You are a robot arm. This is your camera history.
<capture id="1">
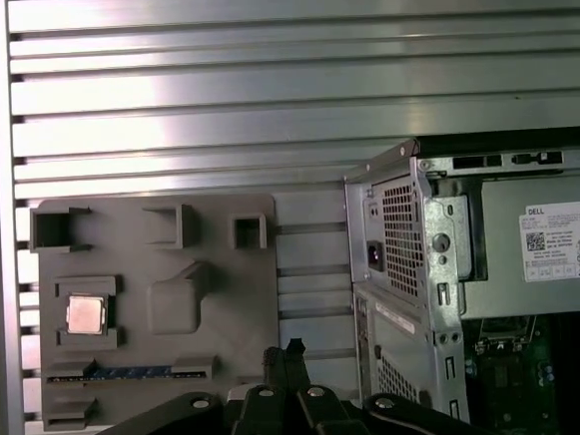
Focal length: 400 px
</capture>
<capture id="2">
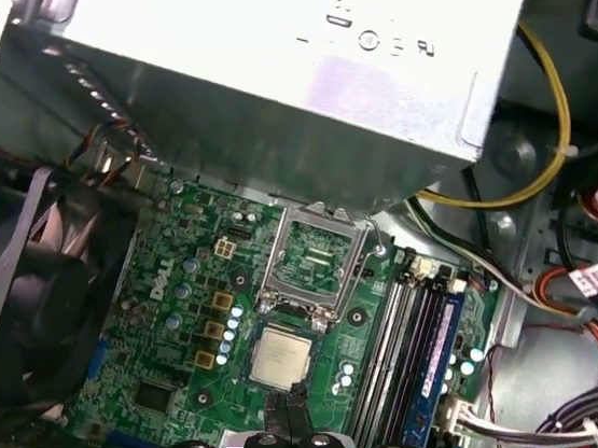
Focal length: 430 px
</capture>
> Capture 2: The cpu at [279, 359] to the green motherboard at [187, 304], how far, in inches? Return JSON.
{"value_in": 2.6}
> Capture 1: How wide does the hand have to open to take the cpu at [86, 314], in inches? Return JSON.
{"value_in": 1.4}
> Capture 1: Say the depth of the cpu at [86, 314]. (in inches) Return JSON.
{"value_in": 13.7}
